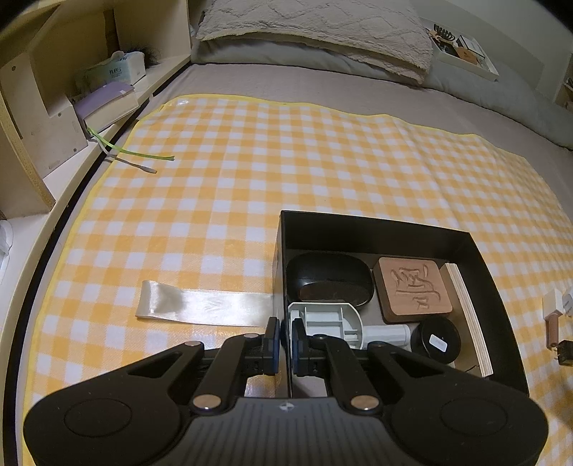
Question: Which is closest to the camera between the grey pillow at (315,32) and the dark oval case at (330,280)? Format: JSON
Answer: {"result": "dark oval case"}

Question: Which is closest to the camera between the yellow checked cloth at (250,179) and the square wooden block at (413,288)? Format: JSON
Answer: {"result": "square wooden block"}

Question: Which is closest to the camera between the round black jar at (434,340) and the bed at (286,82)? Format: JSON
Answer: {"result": "round black jar"}

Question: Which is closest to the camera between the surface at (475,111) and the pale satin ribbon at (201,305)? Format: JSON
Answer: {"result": "pale satin ribbon at (201,305)"}

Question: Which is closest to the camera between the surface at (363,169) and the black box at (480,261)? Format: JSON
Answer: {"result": "black box at (480,261)"}

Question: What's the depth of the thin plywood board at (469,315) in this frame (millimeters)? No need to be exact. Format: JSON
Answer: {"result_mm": 207}

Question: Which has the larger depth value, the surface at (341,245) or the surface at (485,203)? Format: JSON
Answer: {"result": "surface at (485,203)"}

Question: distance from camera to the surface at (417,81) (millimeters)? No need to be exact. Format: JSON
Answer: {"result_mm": 632}

